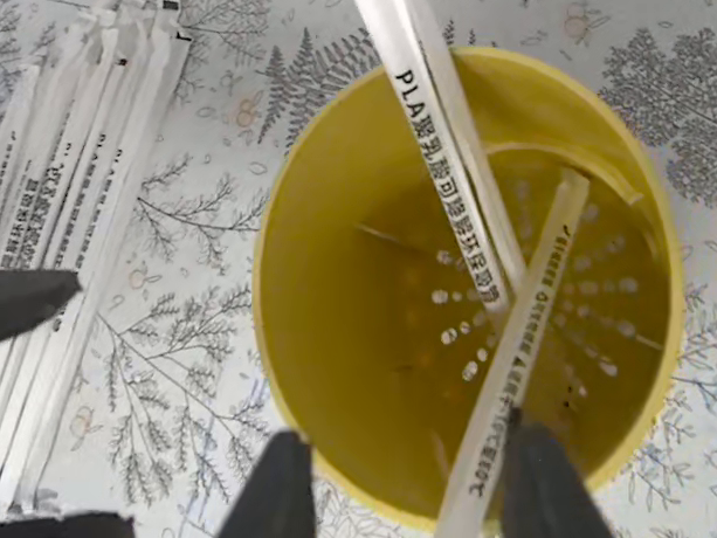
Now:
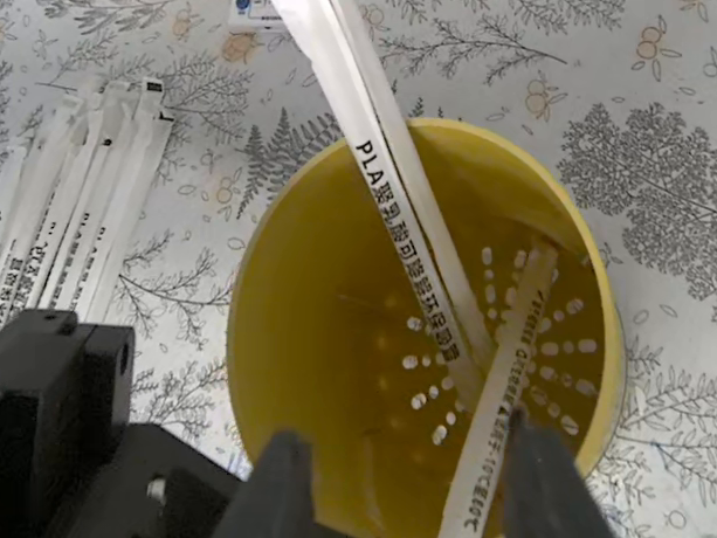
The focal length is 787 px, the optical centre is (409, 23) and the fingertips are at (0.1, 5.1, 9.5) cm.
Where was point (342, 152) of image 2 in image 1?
[379, 76]
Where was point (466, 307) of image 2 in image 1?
[504, 242]
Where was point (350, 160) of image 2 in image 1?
[387, 86]
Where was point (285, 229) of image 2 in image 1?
[315, 158]
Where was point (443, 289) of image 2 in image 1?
[483, 223]
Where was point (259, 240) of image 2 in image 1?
[287, 169]
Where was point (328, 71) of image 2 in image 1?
out of view
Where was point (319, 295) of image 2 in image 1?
[346, 226]
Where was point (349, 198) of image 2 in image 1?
[382, 125]
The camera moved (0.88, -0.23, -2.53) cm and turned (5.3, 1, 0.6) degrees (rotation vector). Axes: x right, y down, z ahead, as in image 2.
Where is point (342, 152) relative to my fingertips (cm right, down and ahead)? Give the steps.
Same point in image 1: (379, 76)
Lens distortion: small
Corrected for the turn = (379, 76) rotated by (-5.3, -1, -0.6) degrees = (366, 150)
Shift in x = 366 - 342 = 24 px
Pixels from centre = 366 - 409 = -43 px
Depth = (focal length · move right - pixels from centre · move ahead) / shift = (787 · 0.88 - (-43) · (-2.53)) / 24 = (692.56 - 108.79) / 24 = 583.77 / 24 = 24.3 cm
Right of the camera ≈ -2.0 cm
Down from the camera ≈ 3.7 cm
From the fingertips = (right, down, depth) - fingertips = (-2.0, 3.7, 24.3) - (0.1, 5.1, 9.5) = (-2.1, -1.4, 14.8) cm
Between the fingers? no
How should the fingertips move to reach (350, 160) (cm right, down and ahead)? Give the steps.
Same point in image 1: (387, 86)
Lens distortion: small
Corrected for the turn = (387, 86) rotated by (-5.3, -1, -0.6) degrees = (374, 160)
Shift in x = 374 - 350 = 24 px
Pixels from centre = 374 - 409 = -35 px
Depth = (focal length · move right - pixels from centre · move ahead) / shift = (787 · 0.88 - (-35) · (-2.53)) / 24 = (692.56 - 88.55) / 24 = 604.01 / 24 = 25.2 cm
Right of the camera ≈ -1.9 cm
Down from the camera ≈ 4.1 cm
From the fingertips = (right, down, depth) - fingertips = (-1.9, 4.1, 25.2) - (0.1, 5.1, 9.5) = (-2.0, -1.0, 15.7) cm
Between the fingers? no
